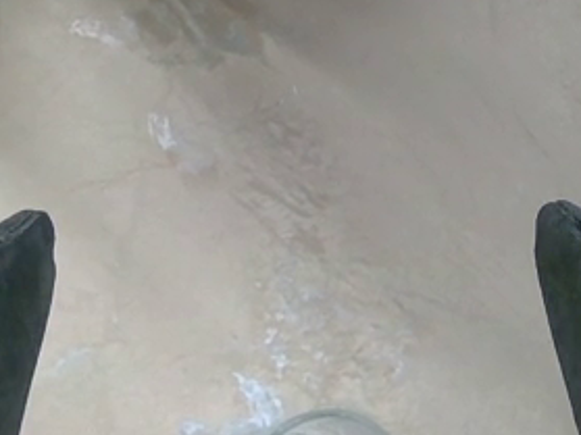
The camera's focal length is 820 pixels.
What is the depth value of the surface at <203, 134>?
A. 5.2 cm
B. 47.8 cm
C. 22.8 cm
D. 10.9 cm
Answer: B.
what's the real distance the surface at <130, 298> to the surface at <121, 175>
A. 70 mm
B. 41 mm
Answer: A.
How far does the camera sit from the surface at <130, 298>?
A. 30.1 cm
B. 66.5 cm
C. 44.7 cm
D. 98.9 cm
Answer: C.
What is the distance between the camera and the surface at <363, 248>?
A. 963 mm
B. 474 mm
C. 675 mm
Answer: B.
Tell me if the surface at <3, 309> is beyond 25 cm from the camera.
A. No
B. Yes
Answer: A.
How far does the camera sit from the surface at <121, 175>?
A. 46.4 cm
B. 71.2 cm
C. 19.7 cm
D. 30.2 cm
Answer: A.
